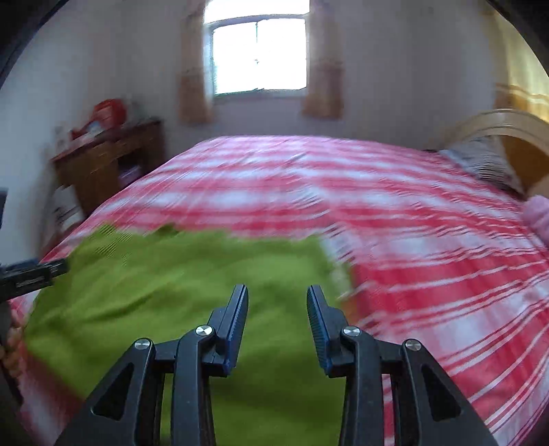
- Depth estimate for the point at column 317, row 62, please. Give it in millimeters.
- Somewhere near 1413 mm.
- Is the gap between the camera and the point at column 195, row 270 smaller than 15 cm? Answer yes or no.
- No
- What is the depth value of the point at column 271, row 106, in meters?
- About 1.770 m.
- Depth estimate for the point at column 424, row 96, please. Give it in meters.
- That's 1.425 m.
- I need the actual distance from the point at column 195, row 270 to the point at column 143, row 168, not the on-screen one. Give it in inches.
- About 82.2 in apart.
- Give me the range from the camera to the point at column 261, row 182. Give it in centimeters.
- It's about 50.3 cm away.
